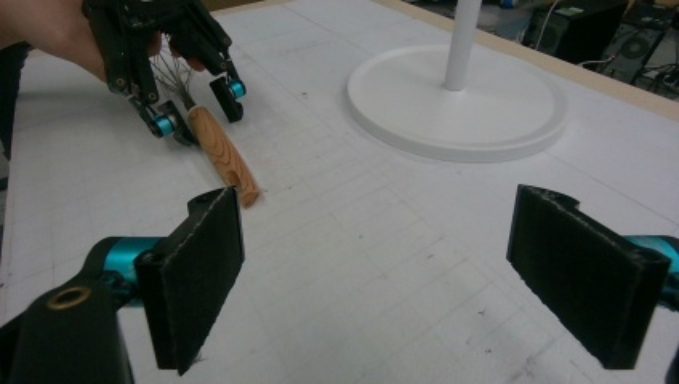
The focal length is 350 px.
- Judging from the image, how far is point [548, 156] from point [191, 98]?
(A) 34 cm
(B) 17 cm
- A
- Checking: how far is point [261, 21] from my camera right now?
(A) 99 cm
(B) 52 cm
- B
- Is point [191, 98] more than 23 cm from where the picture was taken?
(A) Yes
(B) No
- A
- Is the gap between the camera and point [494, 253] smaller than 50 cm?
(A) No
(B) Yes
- B
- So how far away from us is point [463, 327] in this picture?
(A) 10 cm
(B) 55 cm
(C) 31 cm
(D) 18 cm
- D
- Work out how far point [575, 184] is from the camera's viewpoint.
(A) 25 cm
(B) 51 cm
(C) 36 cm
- A
